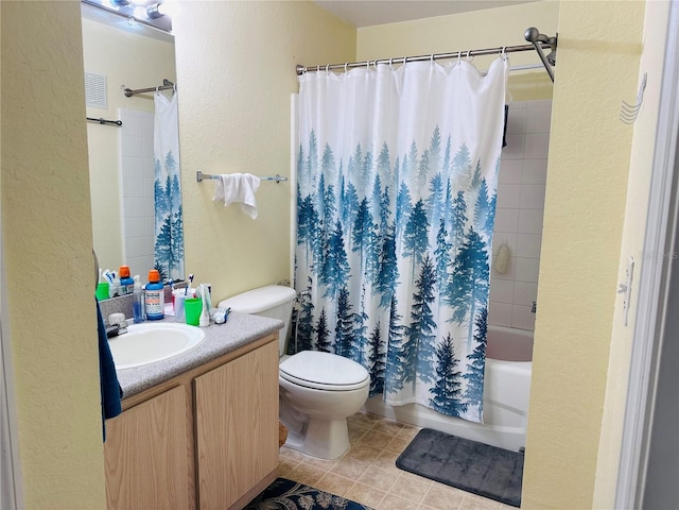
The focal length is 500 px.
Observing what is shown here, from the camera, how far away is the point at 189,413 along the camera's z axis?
67.3 inches

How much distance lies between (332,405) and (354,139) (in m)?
1.38

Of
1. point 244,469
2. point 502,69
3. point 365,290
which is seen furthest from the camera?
point 365,290

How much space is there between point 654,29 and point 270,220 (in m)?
2.19

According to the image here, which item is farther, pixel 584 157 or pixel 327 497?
pixel 327 497

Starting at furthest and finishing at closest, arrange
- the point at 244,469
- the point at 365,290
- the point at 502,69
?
1. the point at 365,290
2. the point at 502,69
3. the point at 244,469

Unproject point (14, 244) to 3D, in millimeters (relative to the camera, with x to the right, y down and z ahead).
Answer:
(-440, -14, 678)

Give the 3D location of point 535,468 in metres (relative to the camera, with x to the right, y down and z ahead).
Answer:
(0.48, 0.53, 1.24)

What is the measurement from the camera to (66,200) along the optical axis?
739 millimetres

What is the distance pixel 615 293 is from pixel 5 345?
1129 millimetres

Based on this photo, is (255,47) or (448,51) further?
(448,51)

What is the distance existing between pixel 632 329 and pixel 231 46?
2259 mm

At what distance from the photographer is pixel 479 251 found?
8.13ft

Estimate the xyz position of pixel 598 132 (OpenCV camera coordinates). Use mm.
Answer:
(558, -264, 1080)

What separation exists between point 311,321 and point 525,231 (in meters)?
1.45

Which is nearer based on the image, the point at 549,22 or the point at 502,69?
the point at 502,69

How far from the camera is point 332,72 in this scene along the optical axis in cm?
277

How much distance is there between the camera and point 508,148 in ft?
10.3

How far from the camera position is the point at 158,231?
7.18 ft

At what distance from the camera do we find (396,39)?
10.6 ft

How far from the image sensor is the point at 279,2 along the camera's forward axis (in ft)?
8.77

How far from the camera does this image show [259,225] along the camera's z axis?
2.71 metres

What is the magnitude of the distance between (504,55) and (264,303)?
164 centimetres
